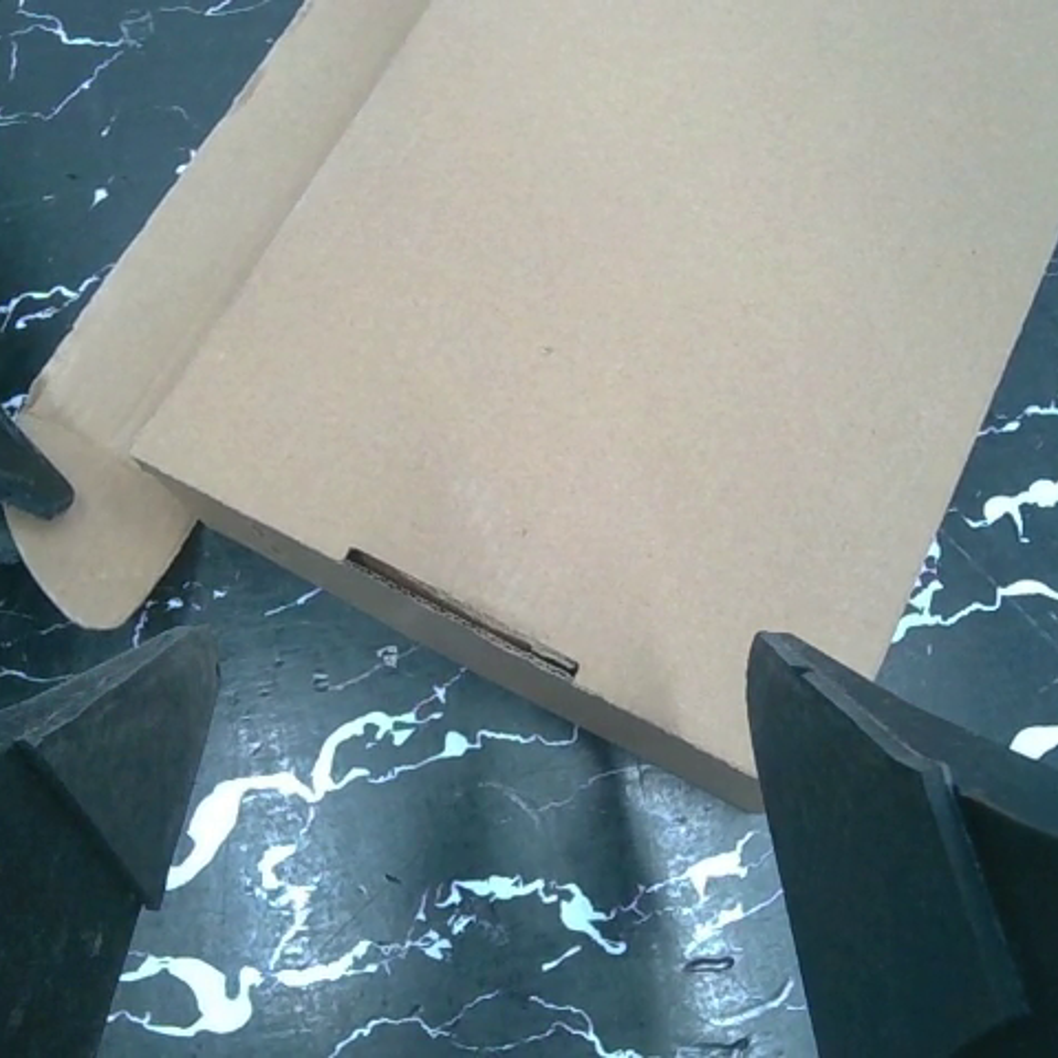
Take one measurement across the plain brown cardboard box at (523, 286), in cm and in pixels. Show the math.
True size ≈ 23.4 cm
Edges: (173, 190), (981, 412)
Apparent size = √((981 − 173)² + (412 − 190)²) = 838 px
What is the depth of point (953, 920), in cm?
8.0
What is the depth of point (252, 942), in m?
0.258
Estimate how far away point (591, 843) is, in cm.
26.4
